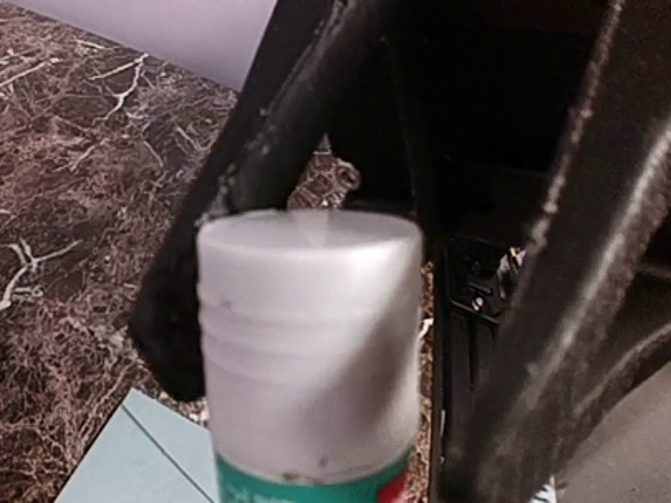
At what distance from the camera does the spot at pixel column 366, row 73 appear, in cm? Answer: 9.7 cm
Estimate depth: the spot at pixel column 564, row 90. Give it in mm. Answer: 97 mm
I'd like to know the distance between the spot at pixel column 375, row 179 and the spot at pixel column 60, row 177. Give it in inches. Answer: 16.6 in
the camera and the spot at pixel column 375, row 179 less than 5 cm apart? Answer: No
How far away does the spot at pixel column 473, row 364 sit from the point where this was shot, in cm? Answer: 50.8 cm
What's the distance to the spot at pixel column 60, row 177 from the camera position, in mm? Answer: 452 mm
